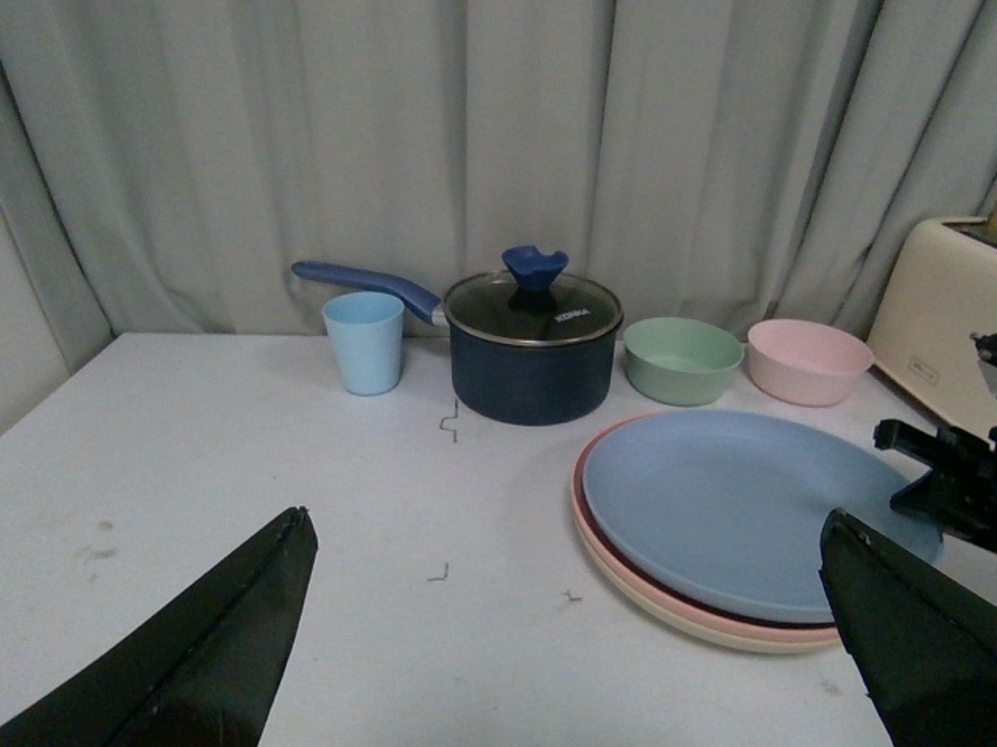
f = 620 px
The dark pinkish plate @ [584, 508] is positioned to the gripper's right.
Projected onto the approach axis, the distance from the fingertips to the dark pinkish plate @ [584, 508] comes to 25.8 cm.
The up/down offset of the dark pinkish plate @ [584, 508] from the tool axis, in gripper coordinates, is 22.6 cm down.
